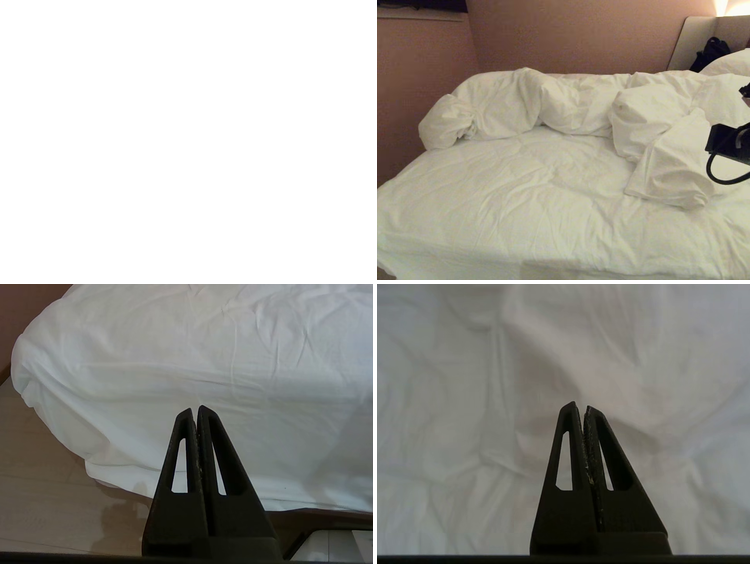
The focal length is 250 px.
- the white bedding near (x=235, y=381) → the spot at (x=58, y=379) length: 258 mm
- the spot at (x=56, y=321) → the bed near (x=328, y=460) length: 475 mm
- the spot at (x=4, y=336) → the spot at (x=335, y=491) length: 1488 mm
